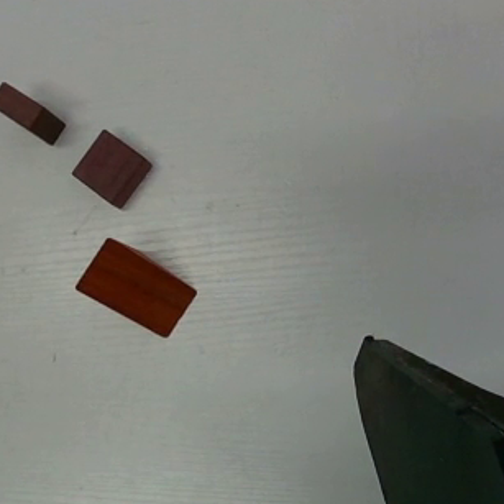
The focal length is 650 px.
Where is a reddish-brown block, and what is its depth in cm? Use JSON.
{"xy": [122, 279], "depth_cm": 31.1}
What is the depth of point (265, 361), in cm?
31.8
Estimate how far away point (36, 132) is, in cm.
33.9
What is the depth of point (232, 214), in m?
0.330
